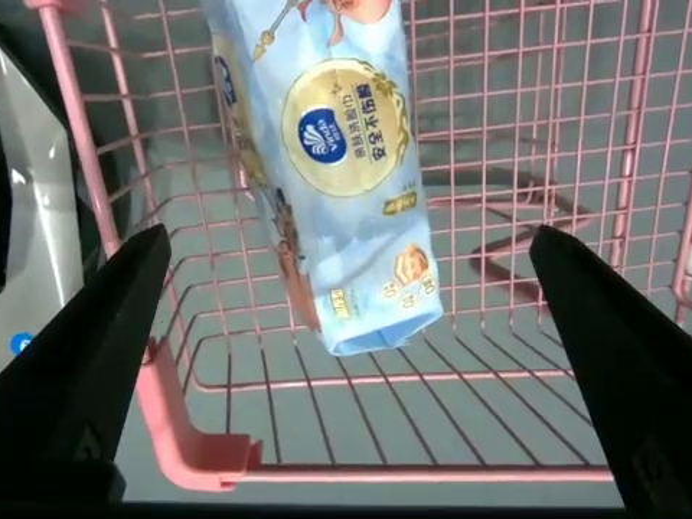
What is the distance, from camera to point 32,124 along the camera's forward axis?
647 millimetres

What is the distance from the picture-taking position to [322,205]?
0.211 m

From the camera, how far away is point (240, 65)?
202mm

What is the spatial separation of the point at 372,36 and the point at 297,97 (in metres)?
0.040

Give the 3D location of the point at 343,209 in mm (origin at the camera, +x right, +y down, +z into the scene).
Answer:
(-1, -23, 213)

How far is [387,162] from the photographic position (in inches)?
8.35

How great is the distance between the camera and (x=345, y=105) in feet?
0.655

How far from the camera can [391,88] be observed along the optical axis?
0.206m

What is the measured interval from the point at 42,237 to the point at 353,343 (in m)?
0.671

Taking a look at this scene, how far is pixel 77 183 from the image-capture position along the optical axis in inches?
28.60

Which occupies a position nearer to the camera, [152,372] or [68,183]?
[152,372]

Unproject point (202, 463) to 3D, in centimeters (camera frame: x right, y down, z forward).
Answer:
(-7.5, 10.6, 23.9)

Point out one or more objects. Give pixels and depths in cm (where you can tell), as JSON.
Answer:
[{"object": "pink wire cart", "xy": [183, 433]}, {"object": "pack", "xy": [327, 159], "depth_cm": 20.4}]

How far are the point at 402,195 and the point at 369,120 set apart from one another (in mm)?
38

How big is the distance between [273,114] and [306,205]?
0.137 ft

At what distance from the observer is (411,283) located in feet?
0.778

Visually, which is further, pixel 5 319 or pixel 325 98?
pixel 5 319

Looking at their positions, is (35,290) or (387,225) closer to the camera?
(387,225)
